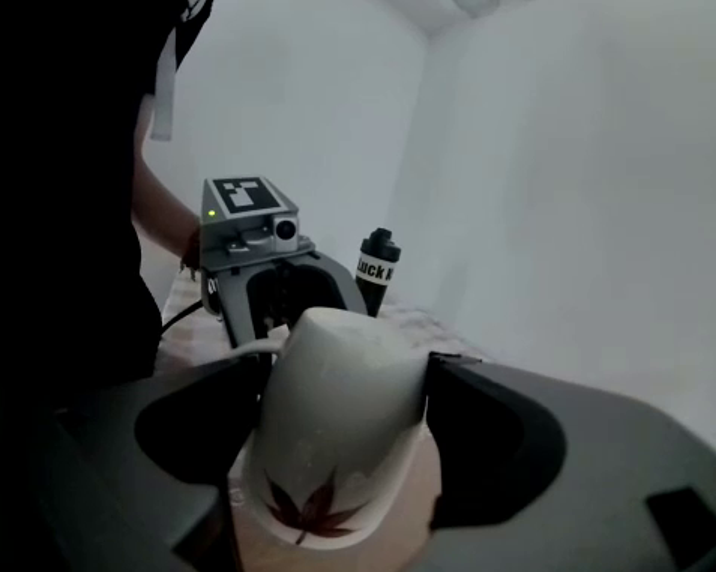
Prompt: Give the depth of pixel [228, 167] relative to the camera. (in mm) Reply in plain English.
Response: Looking through the camera, pixel [228, 167] is about 510 millimetres away.

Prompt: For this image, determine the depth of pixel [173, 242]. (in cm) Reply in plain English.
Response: From the viewpoint of this photo, pixel [173, 242] is 23.8 centimetres away.

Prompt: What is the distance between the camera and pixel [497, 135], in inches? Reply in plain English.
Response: Pixel [497, 135] has a depth from the camera of 18.8 inches.

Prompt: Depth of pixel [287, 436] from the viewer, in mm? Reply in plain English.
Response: Seen from the camera, pixel [287, 436] lies at a depth of 78 millimetres.

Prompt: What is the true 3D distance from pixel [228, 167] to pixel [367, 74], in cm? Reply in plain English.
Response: The straight-line distance between pixel [228, 167] and pixel [367, 74] is 56.4 centimetres.

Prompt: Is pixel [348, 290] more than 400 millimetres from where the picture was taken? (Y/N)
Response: N

